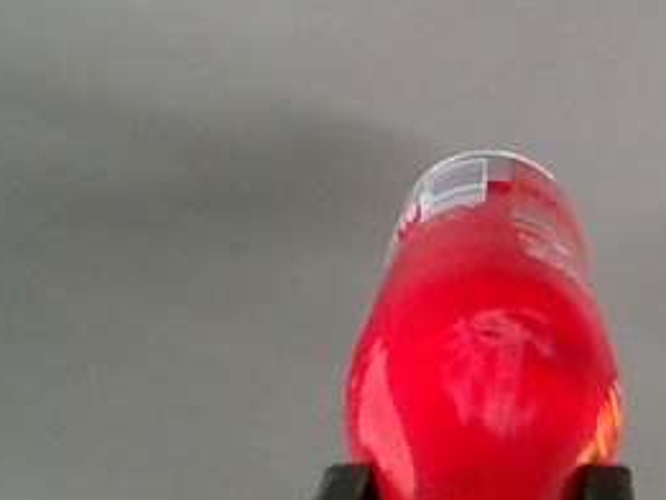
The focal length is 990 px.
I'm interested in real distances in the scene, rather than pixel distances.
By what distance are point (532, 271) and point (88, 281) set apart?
0.32m

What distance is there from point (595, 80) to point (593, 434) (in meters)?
0.28

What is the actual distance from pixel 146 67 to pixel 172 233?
7.5 cm

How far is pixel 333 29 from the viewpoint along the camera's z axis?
42.5cm

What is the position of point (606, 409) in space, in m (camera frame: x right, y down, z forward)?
(0.048, 0.028, 0.168)

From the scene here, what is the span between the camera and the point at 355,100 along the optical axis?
17.02 inches

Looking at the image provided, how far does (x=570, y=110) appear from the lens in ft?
1.37

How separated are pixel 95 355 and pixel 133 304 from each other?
0.03 m

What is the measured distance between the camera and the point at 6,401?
502 millimetres

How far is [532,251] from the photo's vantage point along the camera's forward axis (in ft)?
0.66

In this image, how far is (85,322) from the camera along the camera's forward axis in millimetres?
484

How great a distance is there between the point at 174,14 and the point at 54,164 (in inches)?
3.45

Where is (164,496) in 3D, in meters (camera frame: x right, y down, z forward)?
(-0.077, 0.117, 0.504)

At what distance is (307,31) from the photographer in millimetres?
427

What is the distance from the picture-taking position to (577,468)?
0.499ft

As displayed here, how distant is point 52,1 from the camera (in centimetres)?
44.2

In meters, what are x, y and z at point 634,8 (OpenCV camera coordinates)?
(0.128, -0.103, 0.400)
